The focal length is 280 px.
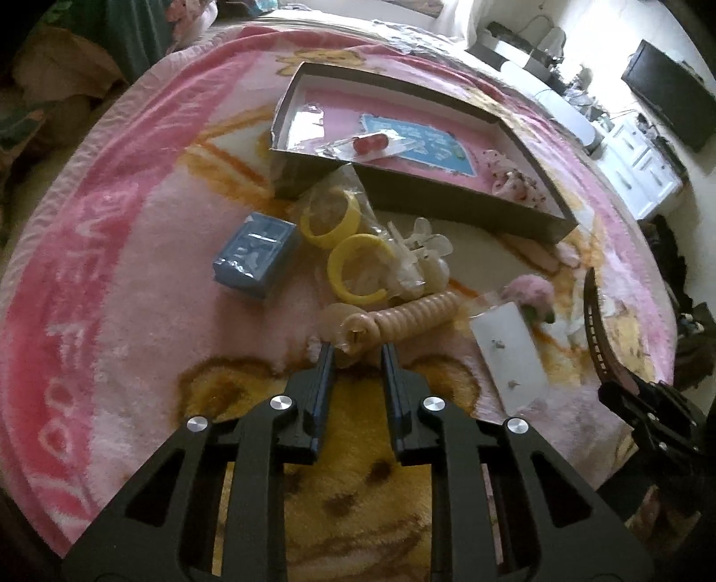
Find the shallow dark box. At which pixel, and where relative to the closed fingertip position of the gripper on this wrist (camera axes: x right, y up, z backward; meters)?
(470, 210), offset (0.089, 0.093, -0.066)

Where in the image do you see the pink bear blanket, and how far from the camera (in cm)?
(134, 250), 13.2 cm

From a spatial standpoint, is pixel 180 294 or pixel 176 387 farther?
pixel 180 294

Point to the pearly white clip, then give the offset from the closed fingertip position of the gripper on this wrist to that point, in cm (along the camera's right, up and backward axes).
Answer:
[422, 256], offset (3.6, 5.1, -1.9)

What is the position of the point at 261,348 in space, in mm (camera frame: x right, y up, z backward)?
(-46, -30, -124)

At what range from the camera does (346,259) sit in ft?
0.47

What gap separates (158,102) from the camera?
8.70 inches

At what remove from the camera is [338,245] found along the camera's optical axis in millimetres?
142

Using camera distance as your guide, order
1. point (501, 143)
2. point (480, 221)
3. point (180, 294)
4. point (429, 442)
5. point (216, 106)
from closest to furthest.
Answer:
point (429, 442)
point (180, 294)
point (480, 221)
point (216, 106)
point (501, 143)

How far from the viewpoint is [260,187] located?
0.599 feet

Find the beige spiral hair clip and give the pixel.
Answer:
(402, 316)

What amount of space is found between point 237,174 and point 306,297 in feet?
0.39

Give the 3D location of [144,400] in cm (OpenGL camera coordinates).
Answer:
(-10.3, -5.6, -9.5)

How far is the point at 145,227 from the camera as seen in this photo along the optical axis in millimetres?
142

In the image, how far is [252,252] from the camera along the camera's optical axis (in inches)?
4.96

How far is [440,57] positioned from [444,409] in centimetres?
90.5

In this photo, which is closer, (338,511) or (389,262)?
(338,511)

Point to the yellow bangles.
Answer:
(353,267)

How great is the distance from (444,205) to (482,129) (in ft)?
0.86

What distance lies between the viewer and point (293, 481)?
0.09 metres

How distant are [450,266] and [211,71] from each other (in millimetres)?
432

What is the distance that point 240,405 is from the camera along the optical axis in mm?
107
